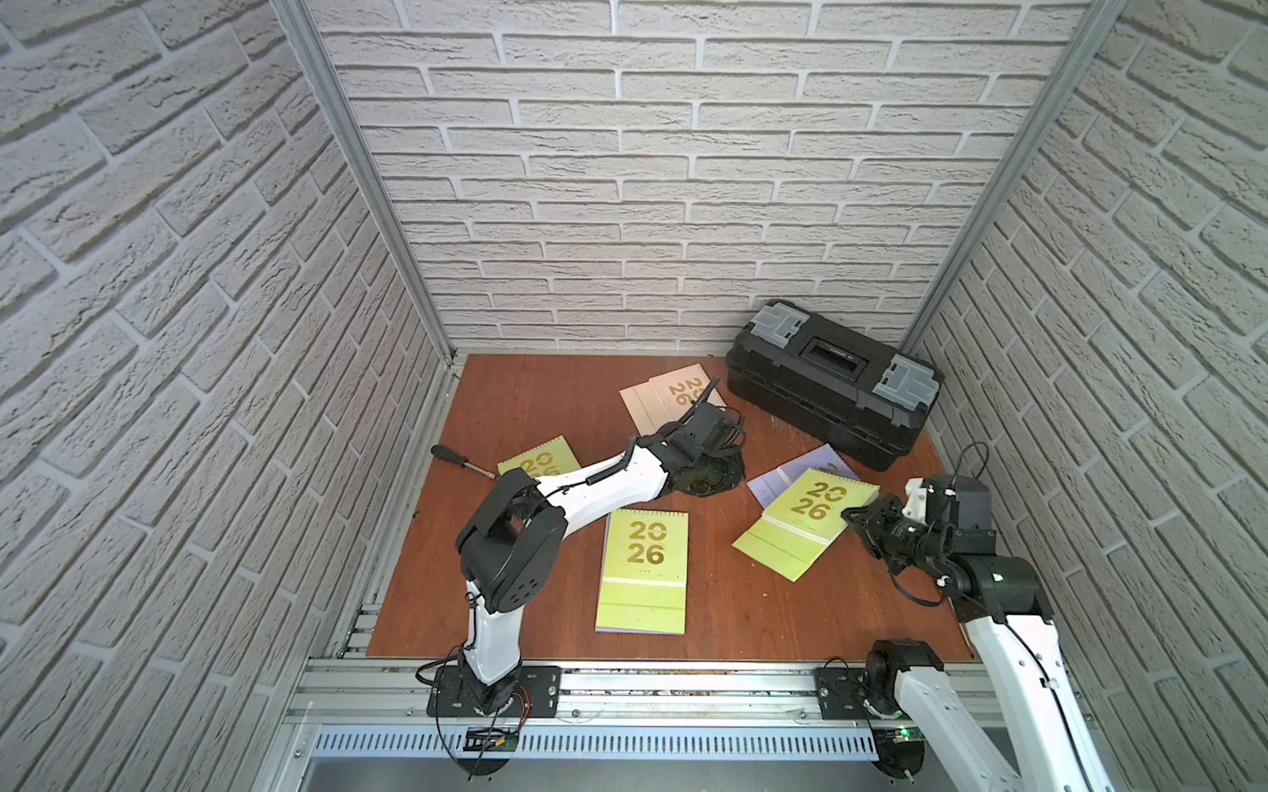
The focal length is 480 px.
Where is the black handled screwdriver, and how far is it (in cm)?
(443, 451), 103.0 cm
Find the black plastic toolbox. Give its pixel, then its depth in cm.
(862, 398), 92.8 cm
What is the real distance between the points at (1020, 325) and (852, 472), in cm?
40.6
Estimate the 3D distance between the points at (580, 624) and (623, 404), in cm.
48.8
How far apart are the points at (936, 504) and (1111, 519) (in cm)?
36.0
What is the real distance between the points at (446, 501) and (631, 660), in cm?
47.9
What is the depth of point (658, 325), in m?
1.216
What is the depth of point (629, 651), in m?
0.799
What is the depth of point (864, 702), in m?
0.741
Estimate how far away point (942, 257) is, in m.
1.066
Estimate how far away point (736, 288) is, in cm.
113.3
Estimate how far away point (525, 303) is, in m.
1.158
